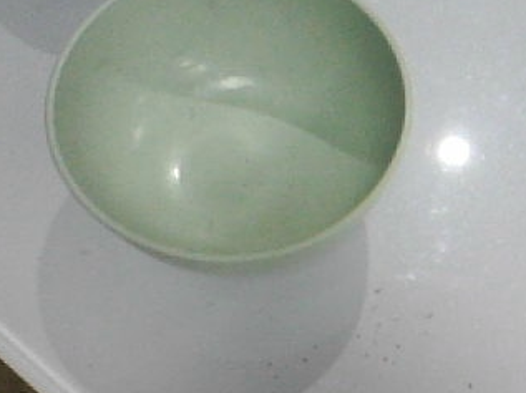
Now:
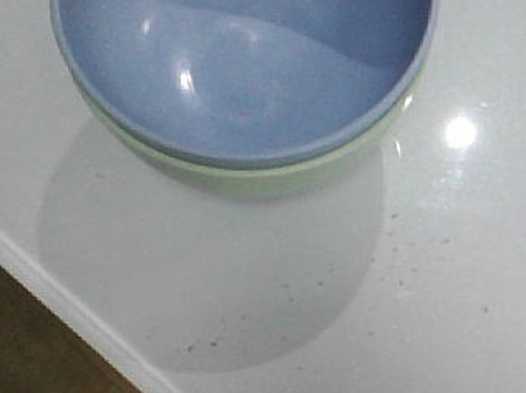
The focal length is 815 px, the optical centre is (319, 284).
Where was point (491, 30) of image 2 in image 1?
[473, 102]
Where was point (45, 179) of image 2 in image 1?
[31, 257]
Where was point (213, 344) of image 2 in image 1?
out of view
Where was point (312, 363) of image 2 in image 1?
out of view
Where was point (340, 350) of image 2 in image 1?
out of view
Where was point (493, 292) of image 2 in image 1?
[476, 368]
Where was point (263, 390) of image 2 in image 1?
out of view
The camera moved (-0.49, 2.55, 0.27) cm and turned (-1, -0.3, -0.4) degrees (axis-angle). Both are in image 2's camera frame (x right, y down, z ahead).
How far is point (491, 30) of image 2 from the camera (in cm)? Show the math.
In image 1: (473, 102)
Lens distortion: small
Without the rotation = (473, 102) rotated by (1, 0.3, 0.4) degrees = (479, 88)
Disparity in y = 88 − 30 = 58 px
Pixels from centre = 88 − 284 = -196 px
Depth = (focal length × move down − pixels from centre × move ahead) ÷ disparity = (815 × 2.55 − (-196) × 0.27) ÷ 58 = (2078.25 − (-52.92)) ÷ 58 = 2131.17 ÷ 58 = 36.7 cm
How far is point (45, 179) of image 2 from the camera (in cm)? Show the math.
In image 1: (31, 257)
Lens distortion: small
Without the rotation = (31, 257) rotated by (1, 0.3, 0.4) degrees = (36, 241)
Disparity in y = 241 − 179 = 62 px
Pixels from centre = 241 − 284 = -43 px
Depth = (focal length × move down − pixels from centre × move ahead) ÷ disparity = (815 × 2.55 − (-43) × 0.27) ÷ 62 = (2078.25 − (-11.61)) ÷ 62 = 2089.86 ÷ 62 = 33.7 cm
